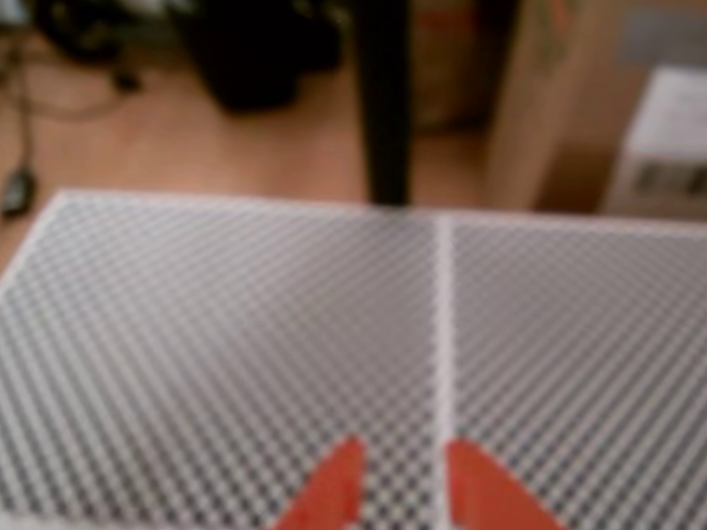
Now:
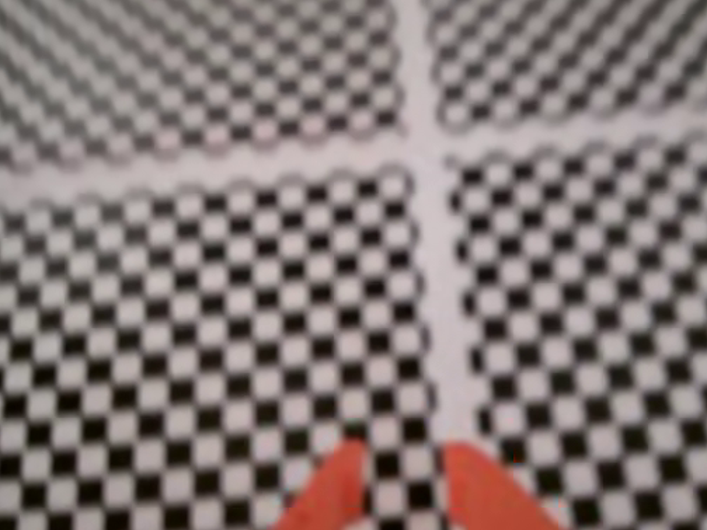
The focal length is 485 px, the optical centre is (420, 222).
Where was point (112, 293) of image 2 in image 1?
out of view
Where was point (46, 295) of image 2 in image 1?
out of view
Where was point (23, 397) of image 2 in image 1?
out of view
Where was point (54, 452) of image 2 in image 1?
out of view
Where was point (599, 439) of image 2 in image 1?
out of view
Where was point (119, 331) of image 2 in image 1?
out of view
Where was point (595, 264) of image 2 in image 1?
out of view
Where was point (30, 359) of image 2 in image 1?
out of view
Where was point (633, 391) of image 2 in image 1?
out of view
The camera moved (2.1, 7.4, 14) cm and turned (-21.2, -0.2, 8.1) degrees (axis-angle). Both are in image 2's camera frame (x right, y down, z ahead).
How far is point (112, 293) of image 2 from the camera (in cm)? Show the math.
Match in image 1: out of view, so can't triangulate
Estimated depth ≈ 11.8 cm
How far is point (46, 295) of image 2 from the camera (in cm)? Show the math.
Match in image 1: out of view, so can't triangulate
Estimated depth ≈ 11.8 cm
